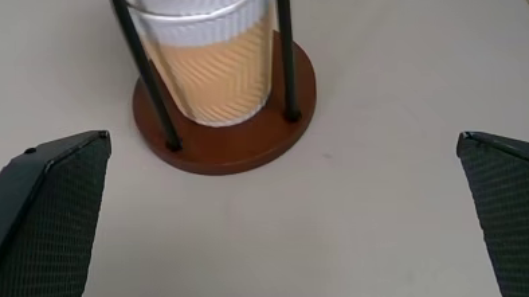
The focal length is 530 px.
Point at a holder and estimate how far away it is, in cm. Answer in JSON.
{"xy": [196, 148], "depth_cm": 27.2}
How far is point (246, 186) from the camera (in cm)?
27.1
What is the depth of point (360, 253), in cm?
24.2
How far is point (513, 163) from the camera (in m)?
0.09
